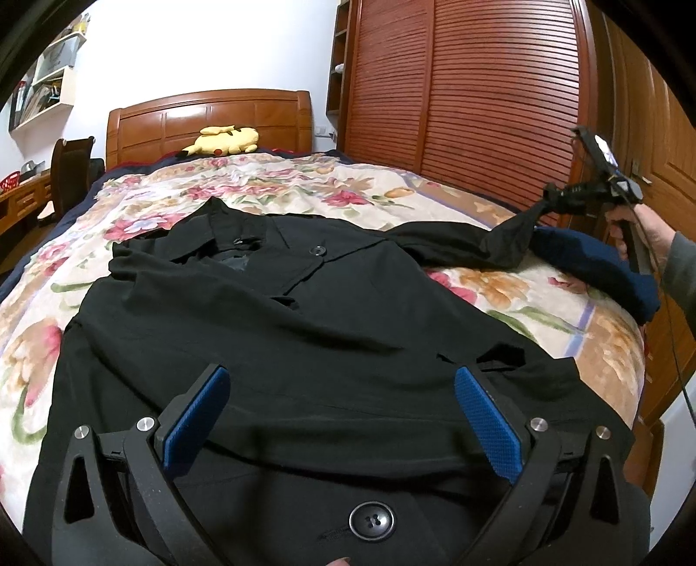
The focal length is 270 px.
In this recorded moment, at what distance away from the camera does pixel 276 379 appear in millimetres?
185

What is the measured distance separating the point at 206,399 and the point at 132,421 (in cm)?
13.0

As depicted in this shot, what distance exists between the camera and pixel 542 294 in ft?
1.179

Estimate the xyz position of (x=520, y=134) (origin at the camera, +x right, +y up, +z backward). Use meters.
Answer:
(0.588, 0.514, -0.611)

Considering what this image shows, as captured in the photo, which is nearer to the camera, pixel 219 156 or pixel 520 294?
pixel 520 294

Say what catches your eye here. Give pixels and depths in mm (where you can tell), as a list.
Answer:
- slatted wardrobe doors (470, 96): 714 mm
- dark blue garment (600, 270)
- wooden headboard (209, 118): 1273 mm
- yellow plush toy (224, 140): 1261 mm
- black coat (270, 331): 223 mm

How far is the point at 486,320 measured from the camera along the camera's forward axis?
26.8 centimetres

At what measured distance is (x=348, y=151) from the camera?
4.853 feet

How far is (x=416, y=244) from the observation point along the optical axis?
39.7 cm

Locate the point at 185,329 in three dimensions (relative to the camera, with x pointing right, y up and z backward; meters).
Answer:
(-0.140, -0.033, -0.214)

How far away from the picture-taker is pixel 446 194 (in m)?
0.699

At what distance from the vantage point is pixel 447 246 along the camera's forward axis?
41.3 cm

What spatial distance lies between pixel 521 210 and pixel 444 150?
40.4cm

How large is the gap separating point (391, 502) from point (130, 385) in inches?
8.01

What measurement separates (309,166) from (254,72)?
997mm

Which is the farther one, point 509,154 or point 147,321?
point 509,154

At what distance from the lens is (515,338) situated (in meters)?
0.236

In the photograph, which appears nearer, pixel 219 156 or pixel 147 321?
pixel 147 321
